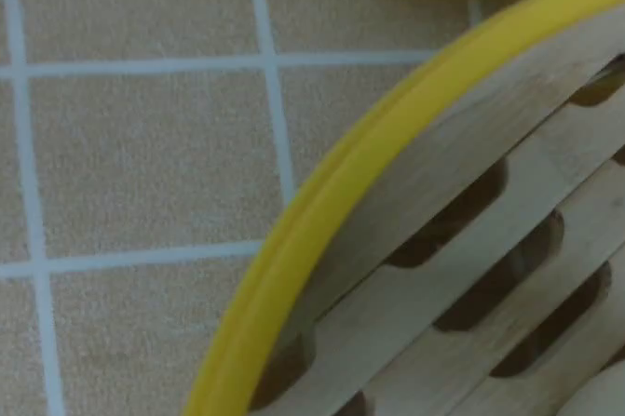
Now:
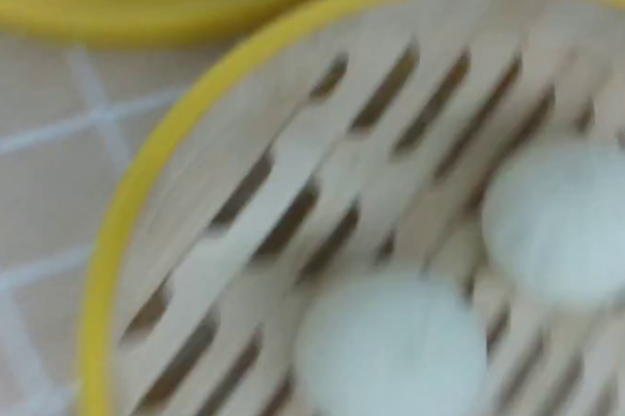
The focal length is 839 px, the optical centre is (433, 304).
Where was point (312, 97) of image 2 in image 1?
[576, 100]
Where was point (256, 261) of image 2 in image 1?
[455, 316]
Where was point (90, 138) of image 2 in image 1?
[241, 85]
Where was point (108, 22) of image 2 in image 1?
out of view
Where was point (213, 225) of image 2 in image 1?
[404, 249]
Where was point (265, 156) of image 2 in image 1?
[499, 166]
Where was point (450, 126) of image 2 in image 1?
out of view
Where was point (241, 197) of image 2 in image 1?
[452, 217]
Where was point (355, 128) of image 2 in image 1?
out of view
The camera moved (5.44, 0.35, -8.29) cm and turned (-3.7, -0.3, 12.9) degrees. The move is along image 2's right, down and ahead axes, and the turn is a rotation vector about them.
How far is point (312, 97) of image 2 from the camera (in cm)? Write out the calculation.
In image 1: (576, 100)
Lens distortion: small
With the camera's turn undone = (576, 100) rotated by (3.7, 0.3, -12.9) degrees = (527, 14)
Parallax in x = 527 - 312 = 215 px
Pixels from centre = 527 - 433 = 94 px
Depth = (focal length * move right - pixels from centre * move ahead) / parallax = (839 * 5.44 - 94 * (-8.29)) / 215 = (4564.16 - (-779.26)) / 215 = 5343.42 / 215 = 24.9 cm
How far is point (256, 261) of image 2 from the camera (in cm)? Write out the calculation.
In image 1: (455, 316)
Lens distortion: small
With the camera's turn undone = (455, 316) rotated by (3.7, 0.3, -12.9) degrees = (455, 257)
Parallax in x = 455 - 256 = 199 px
Pixels from centre = 455 - 433 = 22 px
Depth = (focal length * move right - pixels from centre * move ahead) / parallax = (839 * 5.44 - 22 * (-8.29)) / 199 = (4564.16 - (-182.38)) / 199 = 4746.54 / 199 = 23.9 cm
